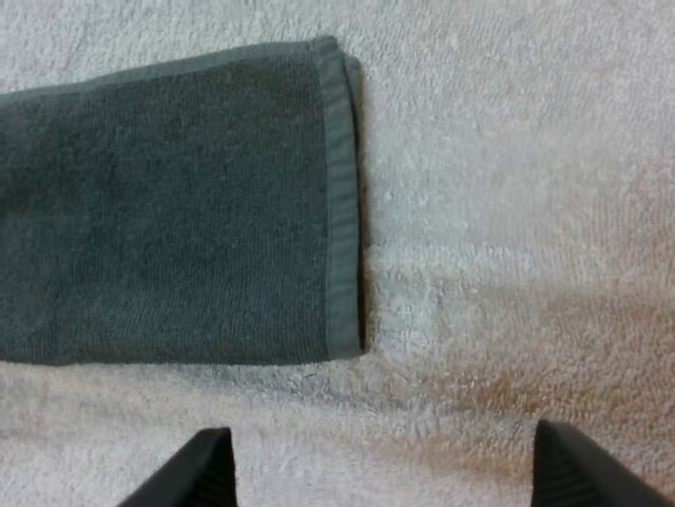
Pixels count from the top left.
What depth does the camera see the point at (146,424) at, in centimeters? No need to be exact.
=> 32
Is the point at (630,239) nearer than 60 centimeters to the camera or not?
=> yes
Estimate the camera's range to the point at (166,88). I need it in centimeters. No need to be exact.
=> 33
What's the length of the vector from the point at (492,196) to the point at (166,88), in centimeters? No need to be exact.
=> 18
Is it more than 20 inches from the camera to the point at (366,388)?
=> no
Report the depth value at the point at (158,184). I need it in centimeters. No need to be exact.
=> 33
